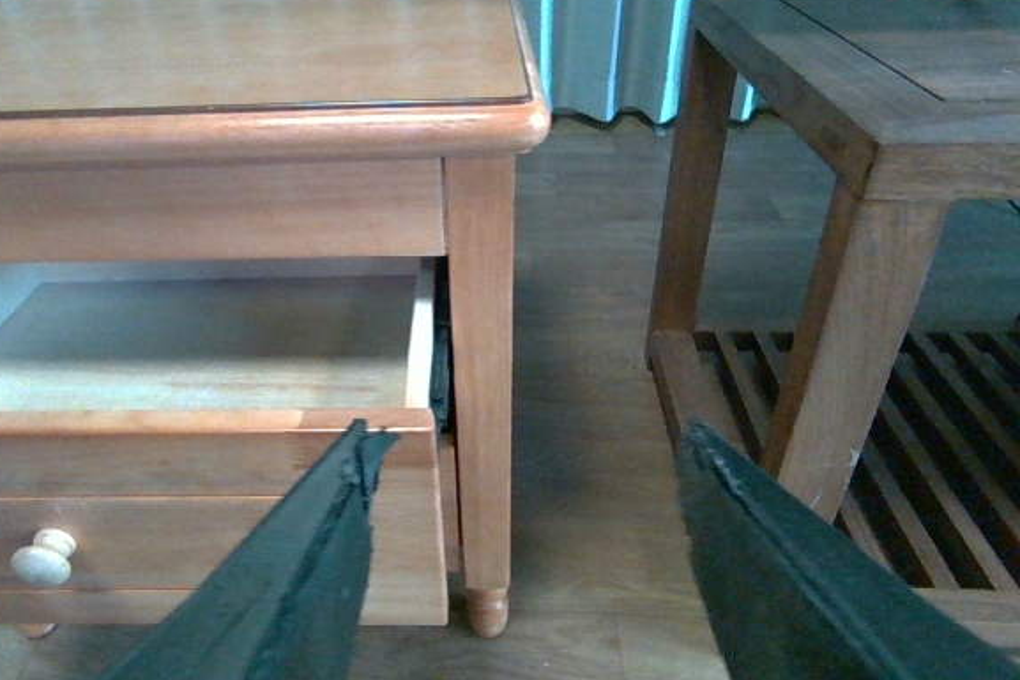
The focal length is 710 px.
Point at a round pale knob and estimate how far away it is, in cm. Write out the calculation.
Location: (39, 562)
Opposite edges: (43, 530), (43, 585)
Span in the image = 585 - 530 = 55 px
True span: about 2.4 cm
Distance from the camera = focal length * true span / span in the image = 710 * 2.4 / 55 = 31.0 cm
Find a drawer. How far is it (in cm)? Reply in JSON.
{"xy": [235, 368], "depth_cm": 48.4}
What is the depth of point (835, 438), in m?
0.450
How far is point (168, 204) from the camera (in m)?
0.381
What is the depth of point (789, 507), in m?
0.078
